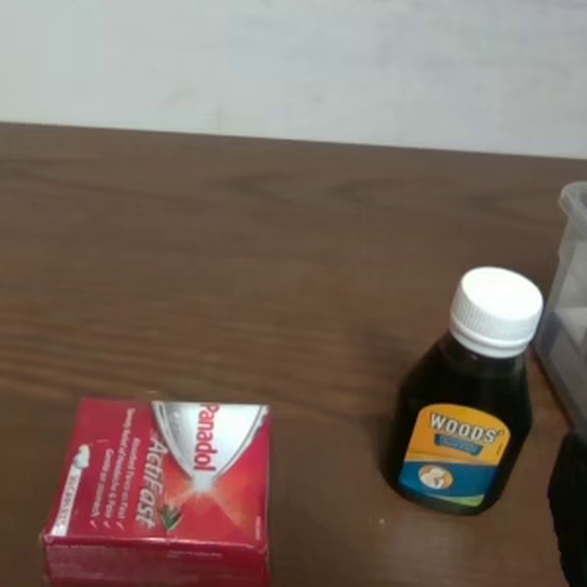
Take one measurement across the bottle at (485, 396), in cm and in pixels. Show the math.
True size ≈ 4.8 cm
Edges: (416, 366), (531, 416)
Apparent size = √((531 - 416)² + (416 - 366)²) = 125 px
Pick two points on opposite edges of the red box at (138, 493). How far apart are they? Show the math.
True size ≈ 8.0 cm
Edges: (61, 491), (267, 498)
Apparent size = √((267 - 61)² + (498 - 491)²) = 206 px
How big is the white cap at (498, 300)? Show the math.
True size ≈ 3.4 cm
Edges: (481, 354), (509, 271)
Apparent size = √((509 - 481)² + (354 - 271)²) = 88 px
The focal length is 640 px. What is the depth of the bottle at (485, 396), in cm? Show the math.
Depth = focal length × true size / apparent size = 640 × 4.8 / 125 = 24.6 cm
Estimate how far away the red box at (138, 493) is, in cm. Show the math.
Depth = focal length × true size / apparent size = 640 × 8.0 / 206 = 24.9 cm
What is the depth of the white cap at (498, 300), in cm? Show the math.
Depth = focal length × true size / apparent size = 640 × 3.4 / 88 = 24.7 cm
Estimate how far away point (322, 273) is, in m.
0.433
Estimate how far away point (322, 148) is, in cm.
60.5
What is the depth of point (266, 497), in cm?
25.0
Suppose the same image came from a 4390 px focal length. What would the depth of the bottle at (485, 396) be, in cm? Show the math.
Depth = focal length × true size / apparent size = 4390 × 4.8 / 125 = 168.6 cm
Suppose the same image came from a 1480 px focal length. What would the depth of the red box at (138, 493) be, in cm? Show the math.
Depth = focal length × true size / apparent size = 1480 × 8.0 / 206 = 57.5 cm
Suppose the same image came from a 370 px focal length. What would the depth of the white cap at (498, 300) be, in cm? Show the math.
Depth = focal length × true size / apparent size = 370 × 3.4 / 88 = 14.3 cm
